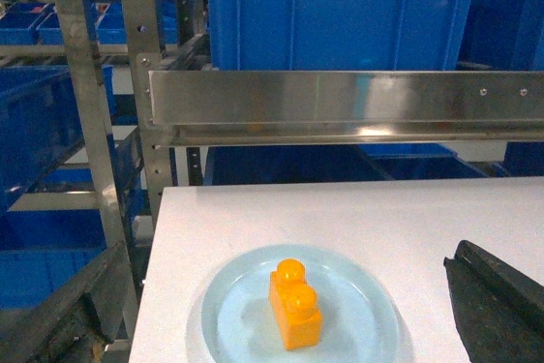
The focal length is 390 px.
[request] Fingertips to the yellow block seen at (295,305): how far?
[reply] 0.245 m
